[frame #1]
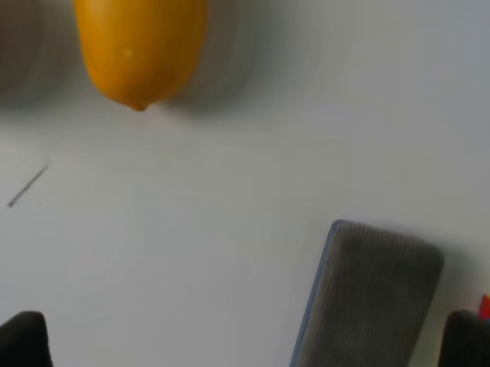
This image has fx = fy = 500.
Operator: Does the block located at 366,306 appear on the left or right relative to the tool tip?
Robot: right
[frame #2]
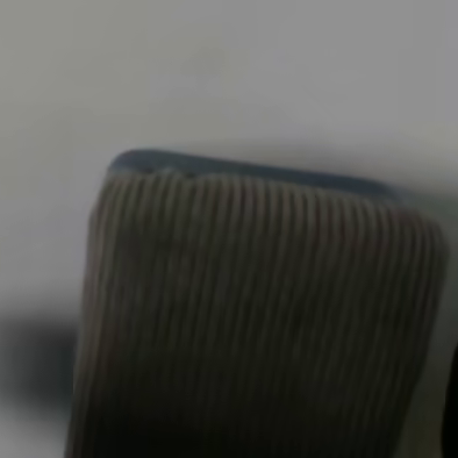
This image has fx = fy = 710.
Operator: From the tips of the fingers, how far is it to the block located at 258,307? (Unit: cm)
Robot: approximately 2.1 centimetres
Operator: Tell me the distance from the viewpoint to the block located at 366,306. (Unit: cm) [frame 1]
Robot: approximately 26.6 centimetres
